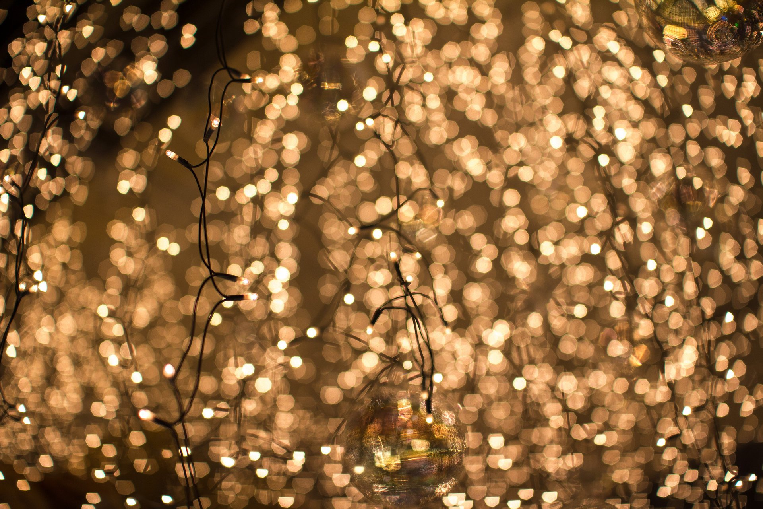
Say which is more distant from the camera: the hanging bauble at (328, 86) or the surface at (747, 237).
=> Probably the surface at (747, 237).
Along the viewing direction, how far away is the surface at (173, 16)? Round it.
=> Around 1.04 m.
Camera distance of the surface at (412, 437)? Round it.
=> It's roughly 0.61 m from the lens.
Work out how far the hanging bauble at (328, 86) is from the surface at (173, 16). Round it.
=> It's about 0.41 m.
